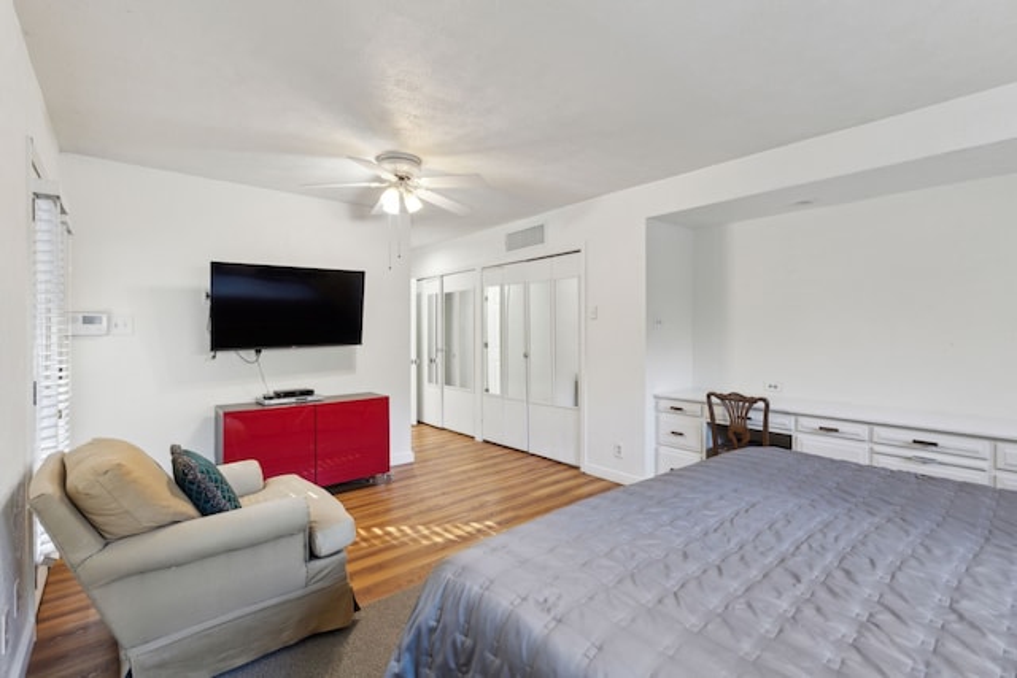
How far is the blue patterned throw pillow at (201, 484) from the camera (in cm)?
206.7
